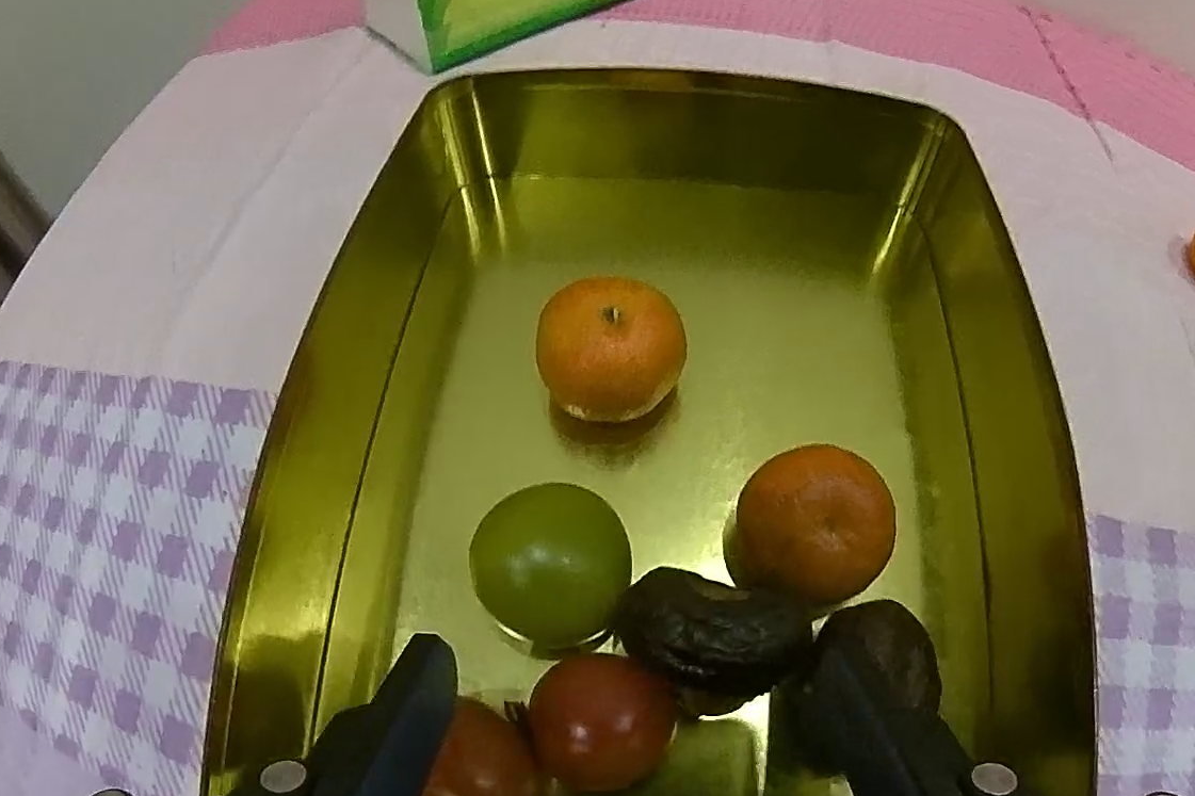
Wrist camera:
Input: Which is it in the photo: is the green fruit near 552,555 to the left or to the right of the gold tin tray near 830,247?
Output: left
Input: In camera depth, does carrying the gold tin tray near 830,247 to the green fruit near 552,555 take it farther from the lens or closer to the lens?
Output: closer
Input: If the gripper fingers can only open to 6 cm, is the green fruit near 552,555 too wide to fit between them?
Output: no
Input: Relative to the camera, is the gold tin tray near 830,247 closer or farther than the dark wrinkled fruit near 712,636?
Output: farther
